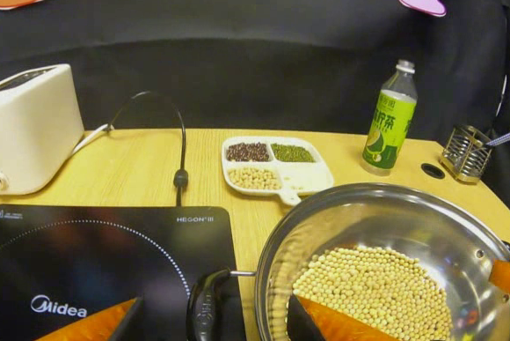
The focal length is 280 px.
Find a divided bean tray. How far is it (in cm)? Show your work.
Position in the image: (275, 163)
Edges: (222, 168), (331, 173)
Span in pixels = √((331 − 222)² + (173 − 168)²) = 109 px
Physical span ≈ 15.9 cm
Distance = focal length × physical span ÷ span in pixels = 280 × 15.9 ÷ 109 = 40.8 cm
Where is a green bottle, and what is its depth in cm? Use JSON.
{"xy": [390, 118], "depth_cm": 35.2}
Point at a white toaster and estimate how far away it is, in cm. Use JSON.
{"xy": [18, 128], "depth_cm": 28.0}
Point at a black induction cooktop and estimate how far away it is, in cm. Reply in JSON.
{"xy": [79, 259], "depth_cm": 20.5}
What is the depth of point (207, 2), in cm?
45.0
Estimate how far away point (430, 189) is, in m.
0.395
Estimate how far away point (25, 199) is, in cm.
32.9
